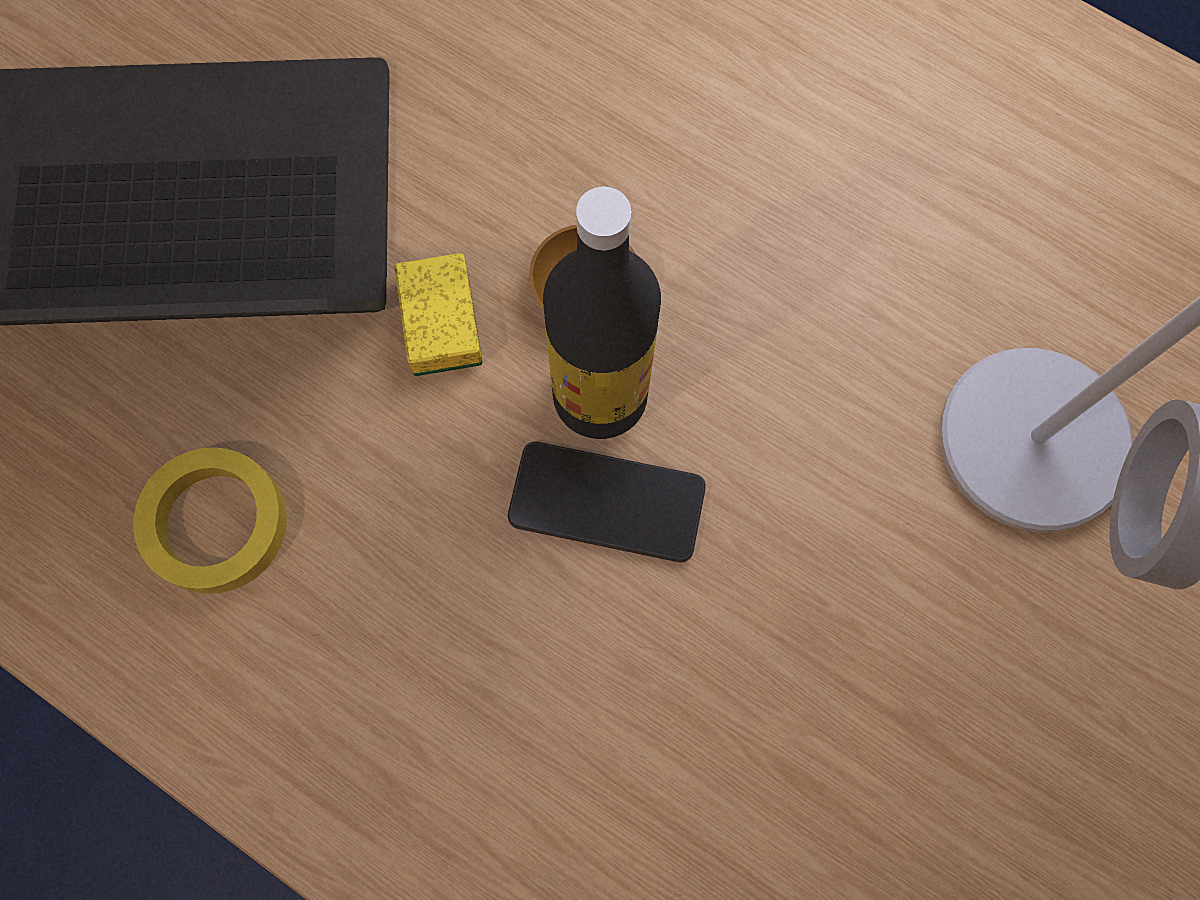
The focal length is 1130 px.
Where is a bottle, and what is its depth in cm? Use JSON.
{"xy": [601, 322], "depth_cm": 69.5}
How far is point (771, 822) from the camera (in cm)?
81.3
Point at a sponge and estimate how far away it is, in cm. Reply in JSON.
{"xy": [437, 314], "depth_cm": 88.8}
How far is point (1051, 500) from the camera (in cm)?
86.8
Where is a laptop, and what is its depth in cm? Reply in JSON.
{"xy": [193, 190], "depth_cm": 93.9}
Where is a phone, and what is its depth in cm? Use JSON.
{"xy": [607, 501], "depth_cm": 87.1}
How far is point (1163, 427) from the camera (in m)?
0.610
